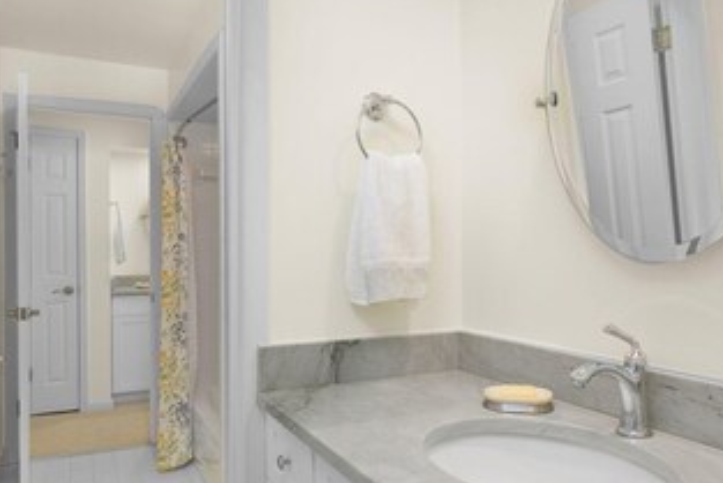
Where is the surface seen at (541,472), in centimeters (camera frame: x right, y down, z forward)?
(34, 44, 107)

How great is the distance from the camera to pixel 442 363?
5.01ft

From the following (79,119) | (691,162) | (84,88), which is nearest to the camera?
(691,162)

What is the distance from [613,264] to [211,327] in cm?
282

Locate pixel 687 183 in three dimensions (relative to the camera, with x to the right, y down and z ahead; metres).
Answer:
(0.58, -0.10, 0.99)

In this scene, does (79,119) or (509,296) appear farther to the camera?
(79,119)

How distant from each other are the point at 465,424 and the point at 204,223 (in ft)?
9.17

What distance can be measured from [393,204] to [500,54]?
0.48m

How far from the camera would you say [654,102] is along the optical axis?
3.47 ft

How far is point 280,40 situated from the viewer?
1.38 metres

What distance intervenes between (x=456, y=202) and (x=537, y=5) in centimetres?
53

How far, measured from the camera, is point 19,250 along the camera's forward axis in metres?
2.83

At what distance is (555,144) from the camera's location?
1.26 meters

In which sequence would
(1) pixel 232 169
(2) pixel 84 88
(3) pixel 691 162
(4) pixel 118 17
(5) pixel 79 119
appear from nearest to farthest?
(3) pixel 691 162 < (1) pixel 232 169 < (4) pixel 118 17 < (2) pixel 84 88 < (5) pixel 79 119

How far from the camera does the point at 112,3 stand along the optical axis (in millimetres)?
2820

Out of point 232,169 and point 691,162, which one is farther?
point 232,169

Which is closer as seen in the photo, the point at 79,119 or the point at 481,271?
the point at 481,271

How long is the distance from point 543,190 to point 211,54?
165 centimetres

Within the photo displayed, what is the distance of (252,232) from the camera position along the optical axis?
1.35m

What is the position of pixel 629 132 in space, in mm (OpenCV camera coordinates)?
(527, -211, 1103)

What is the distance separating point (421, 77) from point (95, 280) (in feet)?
11.8

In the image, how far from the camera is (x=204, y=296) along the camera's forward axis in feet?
11.5

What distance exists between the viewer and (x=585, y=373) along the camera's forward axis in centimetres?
102
